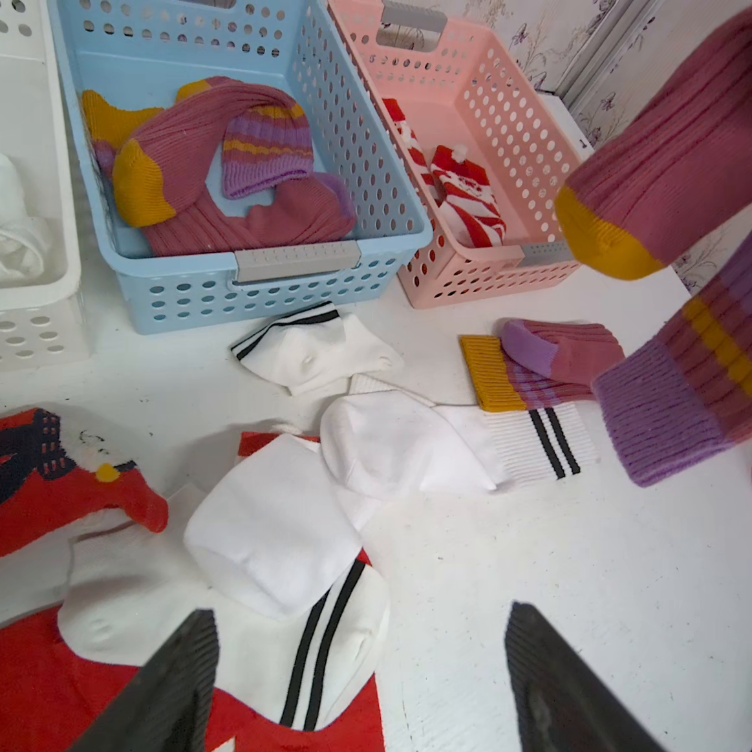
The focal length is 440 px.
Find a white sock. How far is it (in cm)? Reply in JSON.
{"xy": [271, 540], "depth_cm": 23.8}
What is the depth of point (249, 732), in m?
0.226
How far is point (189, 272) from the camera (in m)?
0.233
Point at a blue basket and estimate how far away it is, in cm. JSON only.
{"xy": [134, 46], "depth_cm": 38.6}
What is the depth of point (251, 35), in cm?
41.6
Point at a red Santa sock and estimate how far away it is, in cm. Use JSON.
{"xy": [483, 230], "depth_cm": 39.1}
